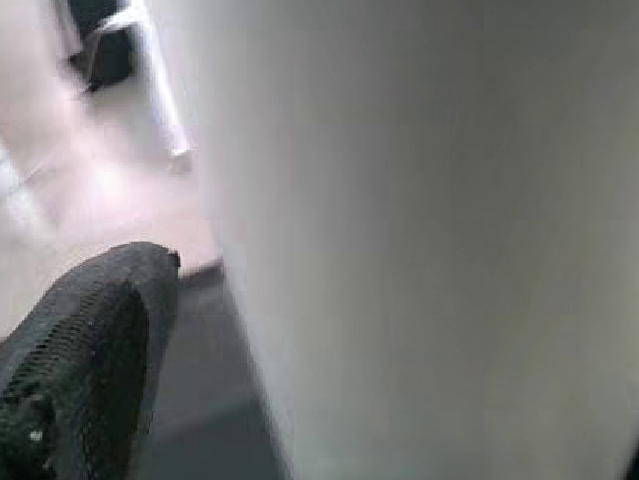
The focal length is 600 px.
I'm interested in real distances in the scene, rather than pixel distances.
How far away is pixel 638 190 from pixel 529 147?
0.035ft

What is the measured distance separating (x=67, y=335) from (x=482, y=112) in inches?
2.08

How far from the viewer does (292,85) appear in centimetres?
4.6

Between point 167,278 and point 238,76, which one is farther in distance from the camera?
point 167,278

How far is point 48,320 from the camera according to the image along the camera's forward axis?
7.3 cm

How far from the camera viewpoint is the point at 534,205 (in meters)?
0.05

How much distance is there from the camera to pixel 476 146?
0.147 feet

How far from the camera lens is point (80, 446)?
64 mm

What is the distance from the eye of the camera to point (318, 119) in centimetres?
4.6

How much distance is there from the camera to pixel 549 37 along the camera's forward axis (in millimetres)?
42

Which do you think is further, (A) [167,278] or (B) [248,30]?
(A) [167,278]

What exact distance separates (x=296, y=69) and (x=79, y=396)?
1.69 inches

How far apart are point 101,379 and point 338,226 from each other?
0.116 feet

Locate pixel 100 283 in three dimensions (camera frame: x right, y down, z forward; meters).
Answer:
(-0.029, 0.006, 0.079)

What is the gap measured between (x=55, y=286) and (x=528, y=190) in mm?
65

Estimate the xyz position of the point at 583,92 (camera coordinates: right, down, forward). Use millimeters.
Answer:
(19, -11, 44)

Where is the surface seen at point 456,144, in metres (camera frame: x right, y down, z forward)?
(0.010, -0.007, 0.045)

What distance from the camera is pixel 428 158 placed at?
0.150ft

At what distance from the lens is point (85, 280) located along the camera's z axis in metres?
0.08

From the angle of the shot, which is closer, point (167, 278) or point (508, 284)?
point (508, 284)
